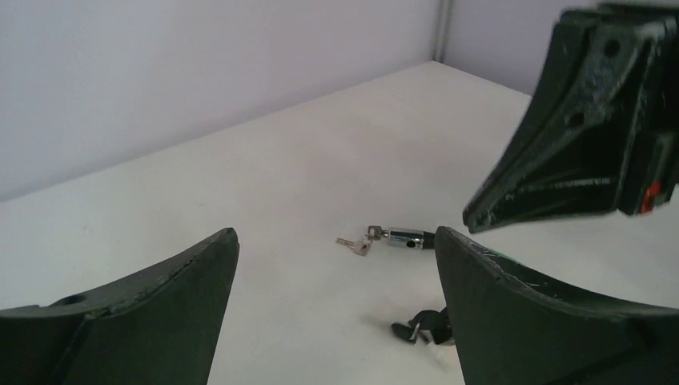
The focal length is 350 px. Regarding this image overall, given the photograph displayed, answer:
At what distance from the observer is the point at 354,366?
0.979 ft

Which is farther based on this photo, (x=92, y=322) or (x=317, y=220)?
(x=317, y=220)

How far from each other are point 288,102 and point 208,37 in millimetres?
194

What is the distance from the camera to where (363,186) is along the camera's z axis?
0.488m

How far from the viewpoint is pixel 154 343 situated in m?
0.082

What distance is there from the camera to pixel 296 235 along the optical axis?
1.373 feet

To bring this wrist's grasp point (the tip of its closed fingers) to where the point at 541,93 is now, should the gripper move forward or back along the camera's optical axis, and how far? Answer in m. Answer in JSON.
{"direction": "forward", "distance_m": 0.038}

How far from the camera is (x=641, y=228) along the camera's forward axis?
41.3 cm

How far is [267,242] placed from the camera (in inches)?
16.22

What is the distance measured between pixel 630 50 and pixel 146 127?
596mm

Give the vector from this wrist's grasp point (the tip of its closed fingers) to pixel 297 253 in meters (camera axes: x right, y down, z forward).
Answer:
(-0.049, 0.052, 0.247)

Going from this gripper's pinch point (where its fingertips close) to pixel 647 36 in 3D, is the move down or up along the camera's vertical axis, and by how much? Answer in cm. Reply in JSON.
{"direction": "up", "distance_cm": 8.3}

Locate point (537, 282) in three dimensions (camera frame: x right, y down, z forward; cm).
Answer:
(5.0, 2.3, 8.7)

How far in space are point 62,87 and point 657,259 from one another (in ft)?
2.502

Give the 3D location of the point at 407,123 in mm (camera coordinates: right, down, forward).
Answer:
(119, -125, 622)

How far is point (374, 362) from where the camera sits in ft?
0.986

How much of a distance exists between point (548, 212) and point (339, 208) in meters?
0.283

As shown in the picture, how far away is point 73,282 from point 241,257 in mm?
181

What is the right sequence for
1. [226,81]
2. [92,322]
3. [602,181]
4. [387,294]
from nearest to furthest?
[92,322] → [602,181] → [387,294] → [226,81]

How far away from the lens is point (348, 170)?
518mm

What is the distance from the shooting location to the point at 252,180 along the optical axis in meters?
0.504

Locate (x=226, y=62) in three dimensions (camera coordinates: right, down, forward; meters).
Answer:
(-0.194, -0.218, 0.574)

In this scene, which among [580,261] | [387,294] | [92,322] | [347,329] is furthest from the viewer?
[580,261]

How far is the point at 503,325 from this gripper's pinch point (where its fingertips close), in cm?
7.8

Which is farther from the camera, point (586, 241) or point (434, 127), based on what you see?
point (434, 127)

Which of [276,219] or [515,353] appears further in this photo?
[276,219]

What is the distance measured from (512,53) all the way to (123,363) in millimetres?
852
